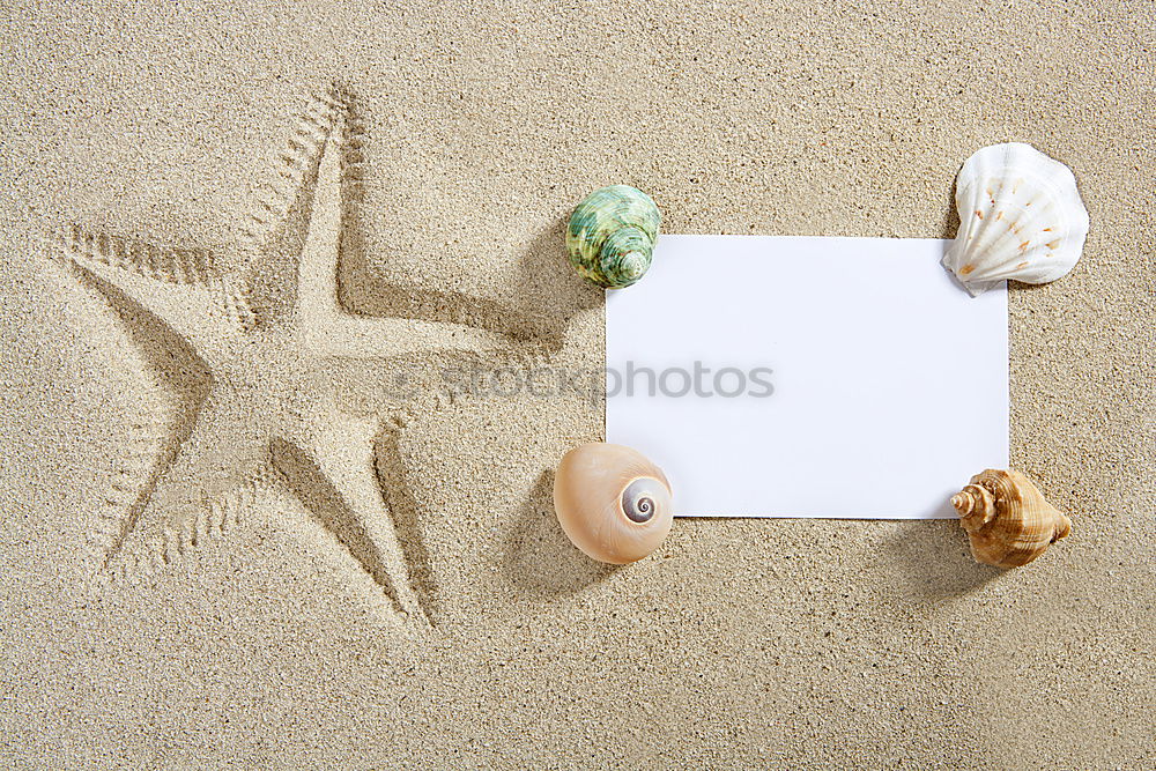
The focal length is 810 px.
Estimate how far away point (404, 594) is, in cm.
29.8
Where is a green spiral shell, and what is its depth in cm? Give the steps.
Location: (613, 236)
Opposite edges: (597, 283), (630, 186)
Size in the image = √((630 - 597)² + (283 - 186)²) = 102 px
Actual size ≈ 3.6 cm
Depth = focal length × actual size / size in the image = 810 × 3.6 / 102 = 28.6 cm
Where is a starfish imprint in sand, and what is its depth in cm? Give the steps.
Location: (274, 376)
Opposite edges: (311, 103), (399, 612)
Size in the image = √((399 - 311)² + (612 - 103)²) = 517 px
Actual size ≈ 18.9 cm
Depth = focal length × actual size / size in the image = 810 × 18.9 / 517 = 29.6 cm
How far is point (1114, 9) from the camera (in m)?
0.311
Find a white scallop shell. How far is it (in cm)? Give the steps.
Location: (1015, 219)
Opposite edges: (978, 294), (1039, 152)
Size in the image = √((1039 - 978)² + (294 - 152)²) = 155 px
Actual size ≈ 5.7 cm
Depth = focal length × actual size / size in the image = 810 × 5.7 / 155 = 29.8 cm
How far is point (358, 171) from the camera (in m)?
0.299
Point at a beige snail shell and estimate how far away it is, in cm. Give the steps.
Location: (612, 502)
Opposite edges: (567, 453), (656, 548)
Size in the image = √((656 - 567)² + (548 - 453)²) = 130 px
Actual size ≈ 4.5 cm
Depth = focal length × actual size / size in the image = 810 × 4.5 / 130 = 28.0 cm
